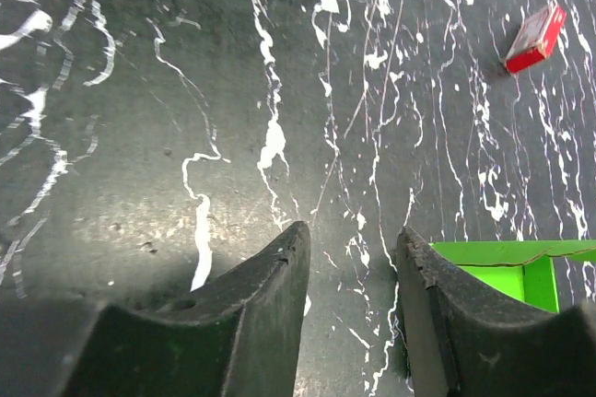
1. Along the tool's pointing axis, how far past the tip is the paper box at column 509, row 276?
0.060 meters
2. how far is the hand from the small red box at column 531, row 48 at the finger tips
0.274 meters
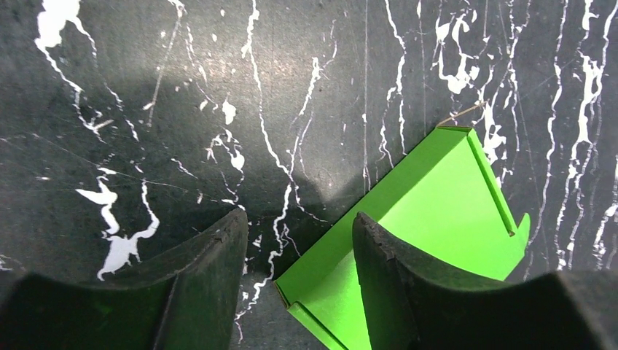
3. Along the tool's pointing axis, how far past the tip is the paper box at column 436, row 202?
0.012 meters
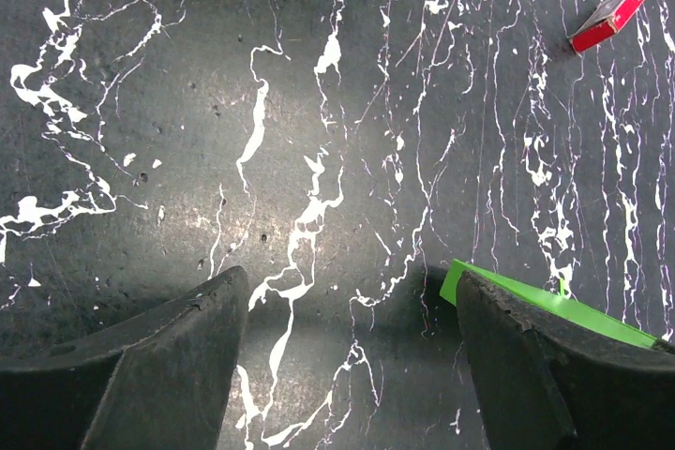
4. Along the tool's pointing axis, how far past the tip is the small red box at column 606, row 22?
0.261 meters
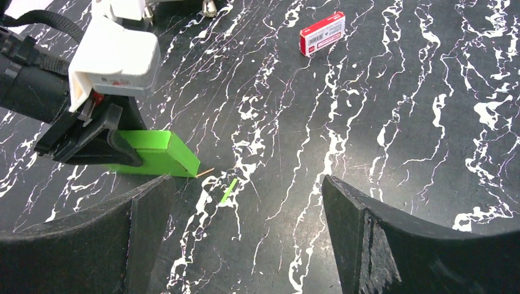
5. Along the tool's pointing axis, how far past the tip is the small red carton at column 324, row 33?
0.299 meters
